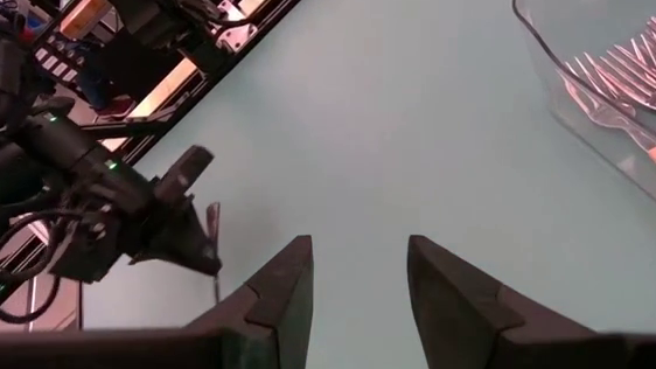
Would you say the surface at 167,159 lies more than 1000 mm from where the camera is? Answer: no
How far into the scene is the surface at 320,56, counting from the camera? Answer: The depth is 50.3 cm.
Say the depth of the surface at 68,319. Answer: 53.0 cm, roughly.
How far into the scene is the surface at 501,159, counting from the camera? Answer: About 30.9 cm.
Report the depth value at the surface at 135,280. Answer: The depth is 48.8 cm.
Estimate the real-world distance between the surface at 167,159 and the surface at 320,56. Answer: It comes to 28.7 cm.
